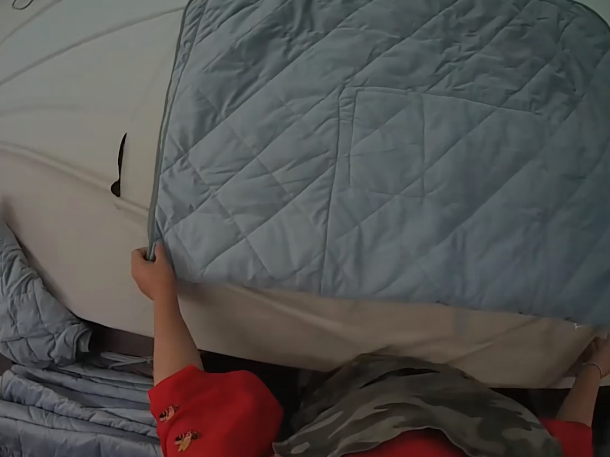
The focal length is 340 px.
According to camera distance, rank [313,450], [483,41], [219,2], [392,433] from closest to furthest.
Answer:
[392,433], [313,450], [483,41], [219,2]

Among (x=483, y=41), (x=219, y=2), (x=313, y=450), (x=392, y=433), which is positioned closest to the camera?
(x=392, y=433)

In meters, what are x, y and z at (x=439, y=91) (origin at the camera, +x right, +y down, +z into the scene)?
(0.243, -0.242, 0.536)

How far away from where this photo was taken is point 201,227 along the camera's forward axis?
1.954 feet

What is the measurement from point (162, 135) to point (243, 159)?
7.45 inches

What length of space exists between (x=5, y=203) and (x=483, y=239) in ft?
3.823

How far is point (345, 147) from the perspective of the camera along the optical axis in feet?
1.862

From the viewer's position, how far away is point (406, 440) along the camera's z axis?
0.192m

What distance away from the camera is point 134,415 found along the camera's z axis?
0.558 m

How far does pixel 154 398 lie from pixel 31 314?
53.1cm

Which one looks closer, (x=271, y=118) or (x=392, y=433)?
(x=392, y=433)

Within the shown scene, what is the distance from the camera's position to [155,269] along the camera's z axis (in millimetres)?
538

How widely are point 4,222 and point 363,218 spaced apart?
0.968 m

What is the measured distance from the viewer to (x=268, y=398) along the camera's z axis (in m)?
0.366

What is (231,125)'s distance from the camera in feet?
2.008

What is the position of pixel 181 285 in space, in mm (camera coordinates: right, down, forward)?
(-251, 116, 658)

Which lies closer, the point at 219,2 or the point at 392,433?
the point at 392,433

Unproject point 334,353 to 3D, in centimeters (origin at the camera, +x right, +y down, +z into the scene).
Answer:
(5.6, 21.6, 56.8)

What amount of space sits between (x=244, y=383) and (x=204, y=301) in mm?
294

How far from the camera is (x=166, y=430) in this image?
303 mm

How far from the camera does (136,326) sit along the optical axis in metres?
0.641

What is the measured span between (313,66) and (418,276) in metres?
0.406
